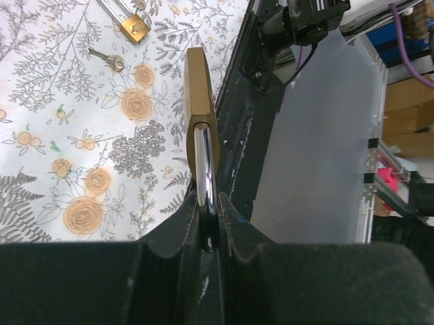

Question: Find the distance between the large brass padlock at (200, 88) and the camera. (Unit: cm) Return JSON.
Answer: {"value_cm": 13}

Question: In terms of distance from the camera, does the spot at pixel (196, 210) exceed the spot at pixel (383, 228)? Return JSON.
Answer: {"value": false}

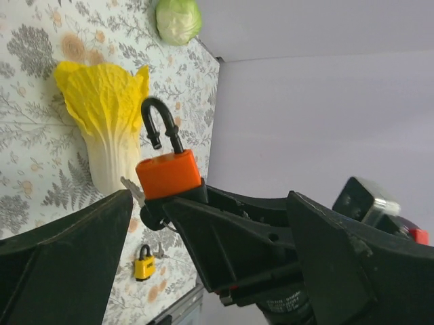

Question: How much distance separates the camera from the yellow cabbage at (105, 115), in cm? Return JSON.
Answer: {"value_cm": 34}

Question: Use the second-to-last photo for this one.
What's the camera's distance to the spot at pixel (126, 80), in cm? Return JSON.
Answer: {"value_cm": 33}

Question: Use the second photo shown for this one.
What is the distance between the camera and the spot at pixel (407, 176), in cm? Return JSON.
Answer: {"value_cm": 66}

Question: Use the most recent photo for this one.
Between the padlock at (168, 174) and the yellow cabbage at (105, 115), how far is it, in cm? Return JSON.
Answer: {"value_cm": 20}

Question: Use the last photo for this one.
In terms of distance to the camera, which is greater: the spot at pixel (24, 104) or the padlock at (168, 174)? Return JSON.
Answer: {"value": "spot at pixel (24, 104)"}

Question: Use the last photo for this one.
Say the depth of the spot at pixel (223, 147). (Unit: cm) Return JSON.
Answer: {"value_cm": 86}

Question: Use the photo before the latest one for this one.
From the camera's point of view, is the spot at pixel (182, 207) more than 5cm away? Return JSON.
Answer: {"value": true}

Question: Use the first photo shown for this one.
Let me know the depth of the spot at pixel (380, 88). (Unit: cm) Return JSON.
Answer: {"value_cm": 83}

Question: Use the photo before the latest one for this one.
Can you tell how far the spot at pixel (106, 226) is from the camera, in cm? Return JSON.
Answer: {"value_cm": 30}

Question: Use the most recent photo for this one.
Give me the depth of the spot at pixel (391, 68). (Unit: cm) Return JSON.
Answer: {"value_cm": 69}

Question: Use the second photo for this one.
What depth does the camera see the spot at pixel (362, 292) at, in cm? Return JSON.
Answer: {"value_cm": 8}

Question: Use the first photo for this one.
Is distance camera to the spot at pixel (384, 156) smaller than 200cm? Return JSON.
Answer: {"value": true}

